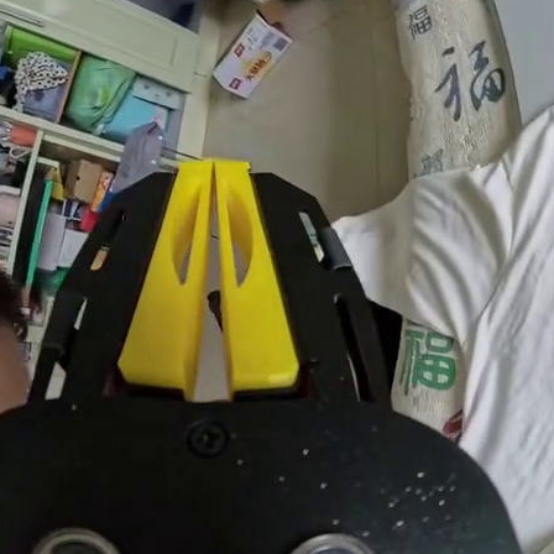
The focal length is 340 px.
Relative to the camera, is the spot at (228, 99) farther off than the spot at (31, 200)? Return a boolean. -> True
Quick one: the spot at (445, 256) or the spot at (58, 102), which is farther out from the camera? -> The spot at (58, 102).
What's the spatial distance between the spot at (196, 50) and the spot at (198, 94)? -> 0.30 metres.
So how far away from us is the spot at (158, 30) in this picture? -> 1.55 metres.
